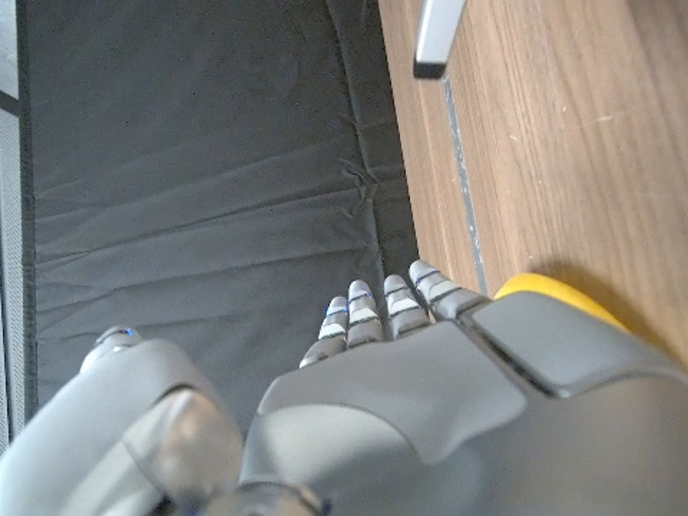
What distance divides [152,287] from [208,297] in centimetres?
12.7

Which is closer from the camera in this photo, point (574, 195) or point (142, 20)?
point (574, 195)

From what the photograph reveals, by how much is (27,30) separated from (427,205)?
1051mm

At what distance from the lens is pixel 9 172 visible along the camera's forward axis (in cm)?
124.1

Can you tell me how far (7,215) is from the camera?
1.208 meters

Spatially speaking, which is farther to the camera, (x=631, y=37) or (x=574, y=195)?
(x=574, y=195)

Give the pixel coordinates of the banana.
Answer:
[556, 295]

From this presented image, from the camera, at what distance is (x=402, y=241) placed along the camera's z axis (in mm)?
619

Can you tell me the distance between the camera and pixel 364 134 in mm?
649

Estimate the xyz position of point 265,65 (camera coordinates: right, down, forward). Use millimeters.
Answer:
(-171, -380, 680)

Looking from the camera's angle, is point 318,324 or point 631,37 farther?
point 318,324

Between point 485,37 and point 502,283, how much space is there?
0.189 meters

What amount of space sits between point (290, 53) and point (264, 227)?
34.8 cm

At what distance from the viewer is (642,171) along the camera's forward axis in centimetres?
15.8

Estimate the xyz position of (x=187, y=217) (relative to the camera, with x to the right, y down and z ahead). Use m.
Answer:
(-0.333, -0.079, 0.643)

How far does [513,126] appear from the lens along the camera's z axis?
9.97 inches

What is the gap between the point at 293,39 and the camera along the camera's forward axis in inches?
26.93

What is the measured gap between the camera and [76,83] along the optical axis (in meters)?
0.703
